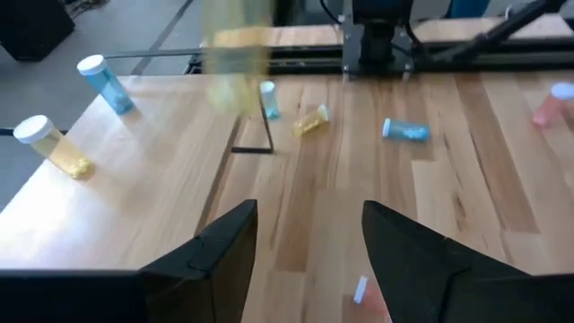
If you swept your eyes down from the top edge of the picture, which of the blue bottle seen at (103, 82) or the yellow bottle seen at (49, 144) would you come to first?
the blue bottle
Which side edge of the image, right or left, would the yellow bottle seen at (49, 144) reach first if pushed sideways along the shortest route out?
left
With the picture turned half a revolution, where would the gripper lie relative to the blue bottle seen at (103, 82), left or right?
left
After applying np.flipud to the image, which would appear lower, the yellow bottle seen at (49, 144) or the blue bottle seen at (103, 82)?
the blue bottle
